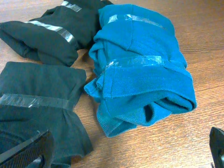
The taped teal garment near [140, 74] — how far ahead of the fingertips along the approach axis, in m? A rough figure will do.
It's 0.10 m.

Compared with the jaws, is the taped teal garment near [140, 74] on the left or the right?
Right, that's it.

